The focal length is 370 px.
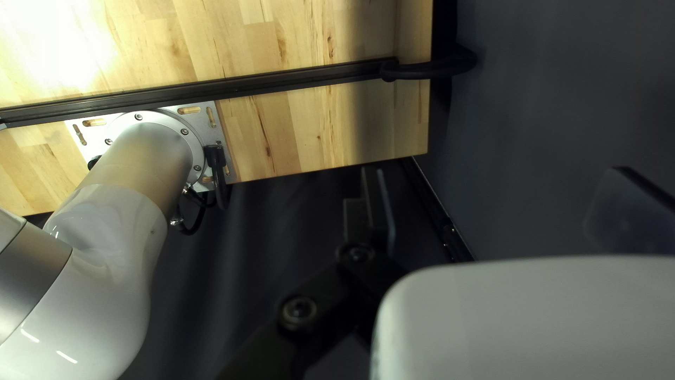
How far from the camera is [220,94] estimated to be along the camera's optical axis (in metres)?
0.465

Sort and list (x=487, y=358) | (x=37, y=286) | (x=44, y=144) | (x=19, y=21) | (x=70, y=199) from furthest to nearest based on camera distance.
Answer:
(x=44, y=144) → (x=19, y=21) → (x=70, y=199) → (x=37, y=286) → (x=487, y=358)

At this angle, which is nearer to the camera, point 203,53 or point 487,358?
point 487,358

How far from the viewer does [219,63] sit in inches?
17.90

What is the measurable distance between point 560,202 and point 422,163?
1.271 ft

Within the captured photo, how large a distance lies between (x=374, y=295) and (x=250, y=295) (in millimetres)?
599

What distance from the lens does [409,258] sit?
67.5 cm

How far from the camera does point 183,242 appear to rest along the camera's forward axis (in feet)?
2.449

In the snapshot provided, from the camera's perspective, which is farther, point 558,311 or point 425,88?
point 425,88

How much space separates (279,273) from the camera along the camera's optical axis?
2.216 feet

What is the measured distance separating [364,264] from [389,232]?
0.046 feet

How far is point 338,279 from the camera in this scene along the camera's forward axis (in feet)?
0.336

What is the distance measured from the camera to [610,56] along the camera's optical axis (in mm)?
306

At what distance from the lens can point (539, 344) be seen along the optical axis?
0.204 feet

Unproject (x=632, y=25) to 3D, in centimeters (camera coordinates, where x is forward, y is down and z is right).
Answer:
(28.3, -12.3, 22.7)

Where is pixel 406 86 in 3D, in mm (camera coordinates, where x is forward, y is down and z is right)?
(495, -134, 96)

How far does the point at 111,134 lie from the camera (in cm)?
48.0

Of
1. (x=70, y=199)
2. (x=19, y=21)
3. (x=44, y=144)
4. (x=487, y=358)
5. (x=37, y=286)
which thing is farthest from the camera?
(x=44, y=144)

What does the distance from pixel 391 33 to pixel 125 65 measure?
32.1 centimetres

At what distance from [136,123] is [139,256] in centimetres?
21.8

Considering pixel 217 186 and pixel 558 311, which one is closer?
pixel 558 311

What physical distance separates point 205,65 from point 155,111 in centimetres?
8.7

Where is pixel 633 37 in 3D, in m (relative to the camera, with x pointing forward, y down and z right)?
(0.284, -0.115, 0.229)
